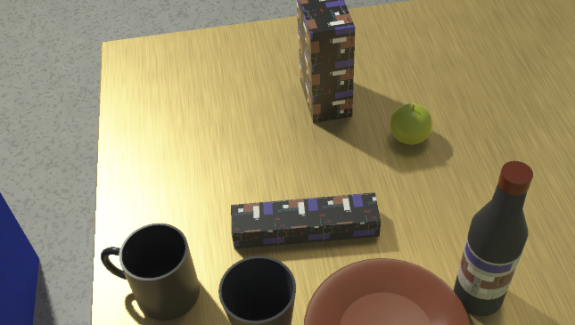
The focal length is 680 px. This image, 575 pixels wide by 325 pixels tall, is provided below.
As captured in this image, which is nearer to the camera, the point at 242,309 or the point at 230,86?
the point at 242,309

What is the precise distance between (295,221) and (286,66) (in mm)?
349

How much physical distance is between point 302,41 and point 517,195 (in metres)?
0.447

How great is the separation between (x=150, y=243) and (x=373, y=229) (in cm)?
28.6

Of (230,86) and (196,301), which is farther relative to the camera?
(230,86)

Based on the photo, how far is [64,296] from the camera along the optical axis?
62.02 inches

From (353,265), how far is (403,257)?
0.071 metres

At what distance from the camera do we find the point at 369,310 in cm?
81.8

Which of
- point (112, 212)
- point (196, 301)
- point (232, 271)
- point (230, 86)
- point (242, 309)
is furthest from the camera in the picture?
point (230, 86)

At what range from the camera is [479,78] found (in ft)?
3.570

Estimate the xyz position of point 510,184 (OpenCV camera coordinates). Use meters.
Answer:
(0.215, 0.022, 0.652)

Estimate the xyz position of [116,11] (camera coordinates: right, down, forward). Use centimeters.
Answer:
(-58.3, -51.6, 231.3)

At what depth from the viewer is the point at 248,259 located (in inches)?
29.38

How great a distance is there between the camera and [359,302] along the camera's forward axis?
82.6 centimetres

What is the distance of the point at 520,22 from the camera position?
3.865 ft

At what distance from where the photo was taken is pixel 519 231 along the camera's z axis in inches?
27.48

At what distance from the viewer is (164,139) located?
40.65 inches

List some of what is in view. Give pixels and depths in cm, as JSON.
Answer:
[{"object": "mug", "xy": [153, 261], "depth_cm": 85.8}, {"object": "cup", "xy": [259, 300], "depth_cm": 79.8}, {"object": "box", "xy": [305, 220], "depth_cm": 87.5}]
